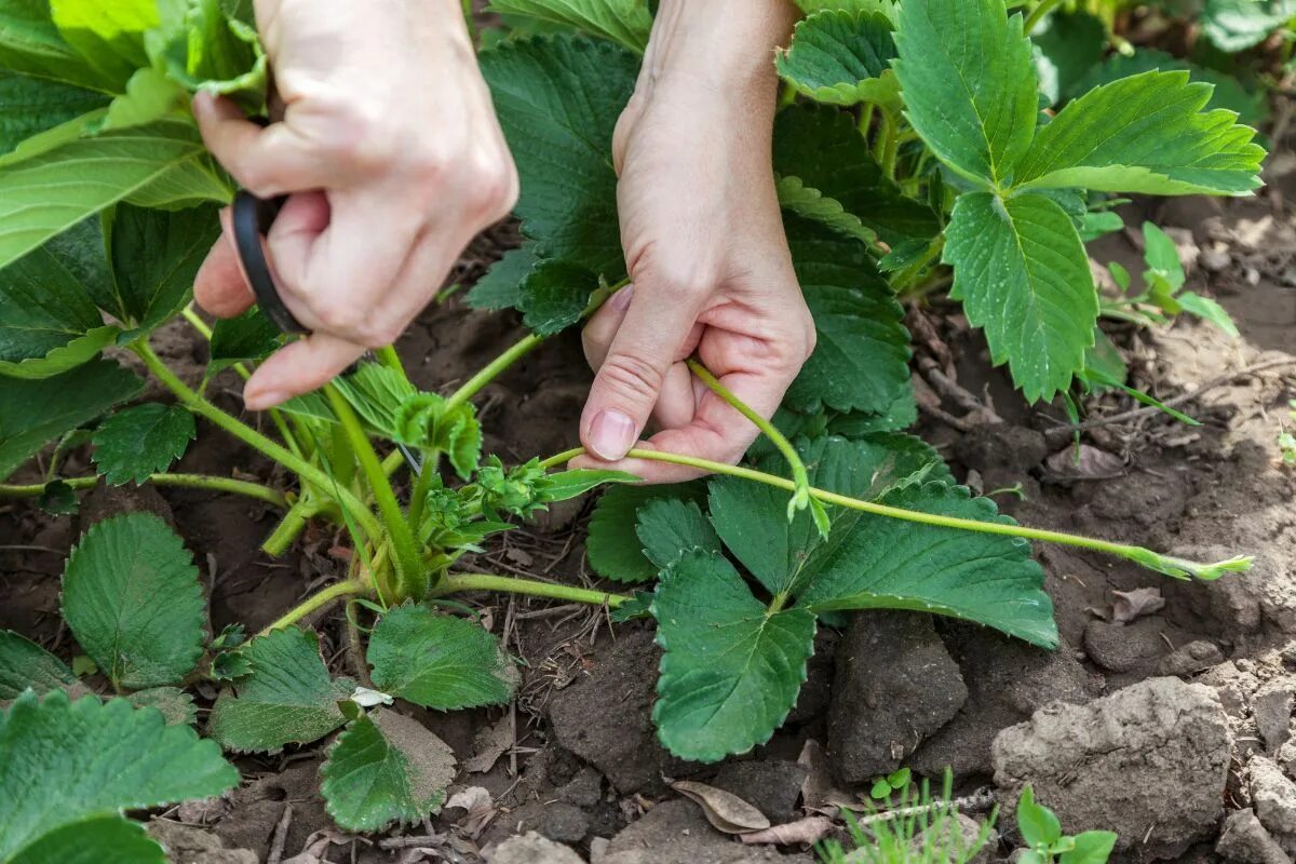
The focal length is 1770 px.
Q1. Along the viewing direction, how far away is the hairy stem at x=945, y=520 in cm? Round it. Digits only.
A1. 76

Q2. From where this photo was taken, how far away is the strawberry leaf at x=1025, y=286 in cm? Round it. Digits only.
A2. 77

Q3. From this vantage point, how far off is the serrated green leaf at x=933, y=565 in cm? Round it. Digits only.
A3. 77

